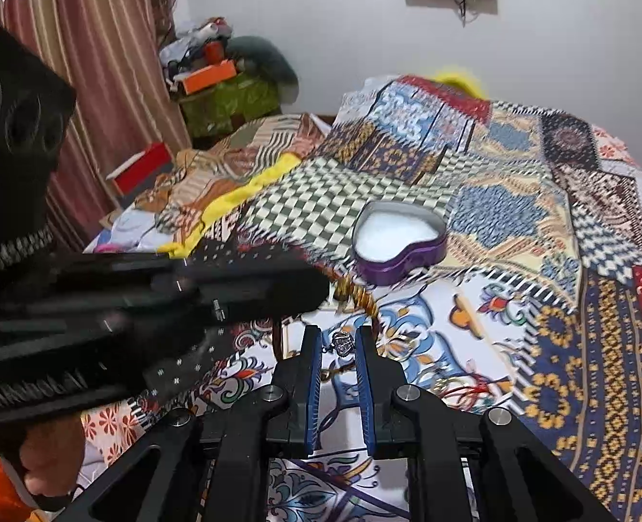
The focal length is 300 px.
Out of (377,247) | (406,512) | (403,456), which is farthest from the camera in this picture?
(377,247)

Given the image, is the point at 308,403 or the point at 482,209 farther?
the point at 482,209

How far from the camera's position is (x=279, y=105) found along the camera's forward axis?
1.720m

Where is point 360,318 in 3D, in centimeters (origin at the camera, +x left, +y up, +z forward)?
(-3.0, -4.5, 22.8)

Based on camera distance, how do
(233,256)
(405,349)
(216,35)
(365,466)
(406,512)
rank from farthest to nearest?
1. (216,35)
2. (233,256)
3. (405,349)
4. (365,466)
5. (406,512)

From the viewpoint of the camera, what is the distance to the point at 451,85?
1.136m

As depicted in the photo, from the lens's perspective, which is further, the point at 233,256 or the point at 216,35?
the point at 216,35

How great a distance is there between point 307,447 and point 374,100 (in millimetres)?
653

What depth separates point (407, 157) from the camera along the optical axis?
501 millimetres

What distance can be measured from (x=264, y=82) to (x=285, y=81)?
0.424 feet

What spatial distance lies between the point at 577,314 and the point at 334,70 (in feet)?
5.302

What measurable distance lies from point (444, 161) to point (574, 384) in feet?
1.463

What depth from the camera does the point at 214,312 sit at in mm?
74

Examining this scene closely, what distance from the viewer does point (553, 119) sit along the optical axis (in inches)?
20.80

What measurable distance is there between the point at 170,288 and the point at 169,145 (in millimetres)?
1916

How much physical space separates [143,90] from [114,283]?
6.226ft

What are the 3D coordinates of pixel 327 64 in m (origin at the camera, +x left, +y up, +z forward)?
(-0.026, 1.072, 1.375)

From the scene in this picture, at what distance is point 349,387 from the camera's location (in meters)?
0.177

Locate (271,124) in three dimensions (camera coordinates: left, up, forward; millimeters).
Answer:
(198, 535, 1080)

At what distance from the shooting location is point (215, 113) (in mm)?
1422

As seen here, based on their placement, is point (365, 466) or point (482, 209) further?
point (482, 209)

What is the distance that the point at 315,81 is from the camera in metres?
1.495

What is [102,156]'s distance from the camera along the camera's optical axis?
1.305m
